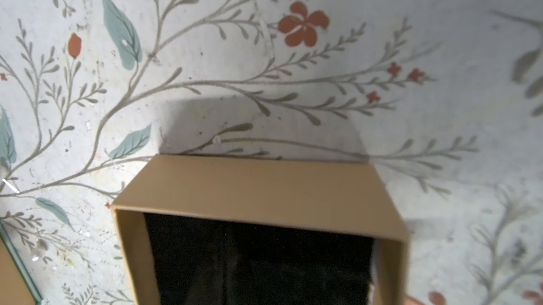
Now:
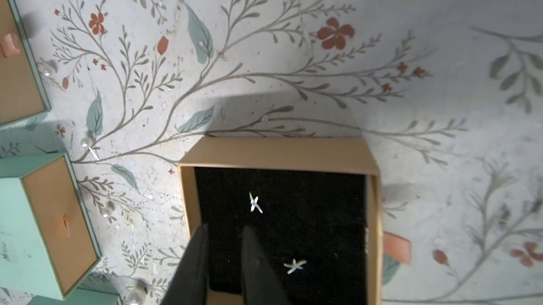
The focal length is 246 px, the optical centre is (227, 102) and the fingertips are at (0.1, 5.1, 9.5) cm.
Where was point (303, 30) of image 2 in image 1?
[259, 21]
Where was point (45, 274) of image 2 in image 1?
out of view
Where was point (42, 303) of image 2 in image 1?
out of view
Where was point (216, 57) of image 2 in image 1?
[146, 61]
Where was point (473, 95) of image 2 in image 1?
[487, 104]
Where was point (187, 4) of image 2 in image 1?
out of view
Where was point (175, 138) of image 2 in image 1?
[107, 166]
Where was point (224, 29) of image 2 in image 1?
[152, 22]
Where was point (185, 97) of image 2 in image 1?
[113, 114]
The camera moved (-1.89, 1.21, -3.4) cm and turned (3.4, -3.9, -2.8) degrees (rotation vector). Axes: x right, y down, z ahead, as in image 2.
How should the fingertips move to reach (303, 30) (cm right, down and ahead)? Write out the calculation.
Match in image 1: (259, 21)
Lens distortion: small
Without the rotation = (259, 21) rotated by (-3.4, 3.9, 2.8) degrees = (279, 38)
Parallax in x = 279 − 303 = -24 px
Pixels from centre = 279 − 227 = 52 px
Depth = (focal length × move right − pixels from centre × move ahead) / parallax = (246 × (-1.89) − 52 × (-3.4)) / (-24) = (-464.94 − (-176.8)) / (-24) = -288.14 / (-24) = 12.0 cm
Right of the camera ≈ 3.7 cm
Down from the camera ≈ -3.2 cm
From the fingertips = (right, down, depth) − fingertips = (3.7, -3.2, 12.0) − (0.1, 5.1, 9.5) = (3.6, -8.3, 2.5) cm
Between the fingers? no
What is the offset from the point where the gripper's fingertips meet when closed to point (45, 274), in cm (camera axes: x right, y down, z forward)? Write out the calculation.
Match in image 1: out of view, so can't triangulate
Estimated depth ≈ 17.3 cm
Right of the camera ≈ -12.8 cm
Down from the camera ≈ 11.4 cm
From the fingertips = (right, down, depth) − fingertips = (-12.8, 11.4, 17.3) − (0.1, 5.1, 9.5) = (-12.9, 6.3, 7.8) cm
Between the fingers? no
